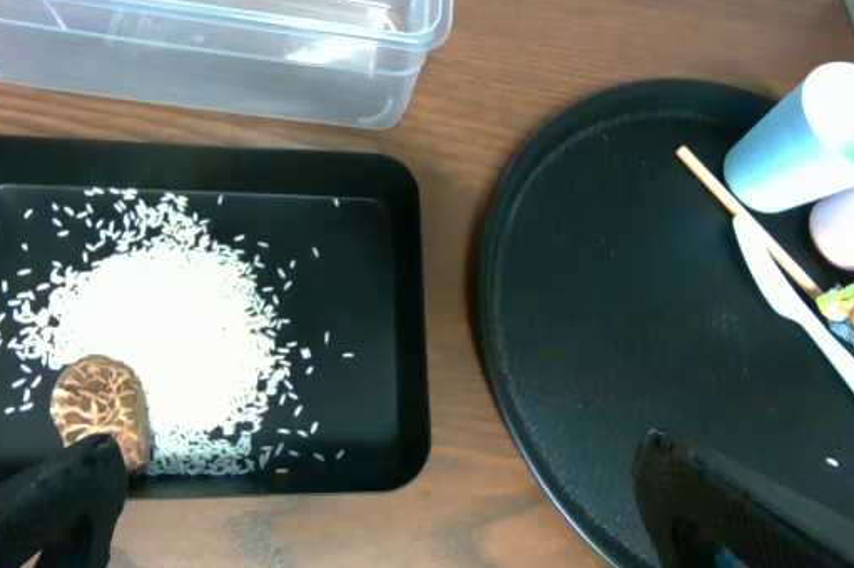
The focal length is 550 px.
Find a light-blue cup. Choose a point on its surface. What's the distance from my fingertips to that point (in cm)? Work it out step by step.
Where the fingertips would meet: pixel (376, 460), depth: about 9.5 cm
Light-blue cup: pixel (851, 117), depth: about 34.7 cm
Forward = object depth - fingertip depth = 34.7 - 9.5 = 25.2 cm
Right of the fingertips: about 30.5 cm
Down from the fingertips: about -13.1 cm
Total distance = sqrt(forward^2 + right^2 + down^2) = sqrt(25.2^2 + 30.5^2 + (-13.1)^2) = 41.7 cm
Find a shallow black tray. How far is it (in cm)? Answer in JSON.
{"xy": [635, 341], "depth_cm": 34.4}
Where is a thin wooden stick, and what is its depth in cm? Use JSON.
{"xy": [714, 184], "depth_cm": 38.5}
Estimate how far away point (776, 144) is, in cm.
34.2
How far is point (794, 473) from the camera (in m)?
0.328
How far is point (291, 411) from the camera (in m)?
0.301
